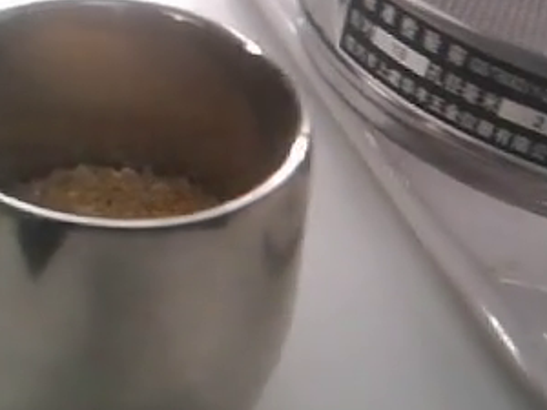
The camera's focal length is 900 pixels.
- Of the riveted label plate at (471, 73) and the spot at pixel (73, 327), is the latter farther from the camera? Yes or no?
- No.
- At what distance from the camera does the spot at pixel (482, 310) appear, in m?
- Around 0.240 m.
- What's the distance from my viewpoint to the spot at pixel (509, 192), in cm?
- Somewhere near 25.6 cm.
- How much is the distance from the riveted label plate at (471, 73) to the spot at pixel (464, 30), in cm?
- 1.2 cm
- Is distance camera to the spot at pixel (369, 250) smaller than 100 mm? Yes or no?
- No.
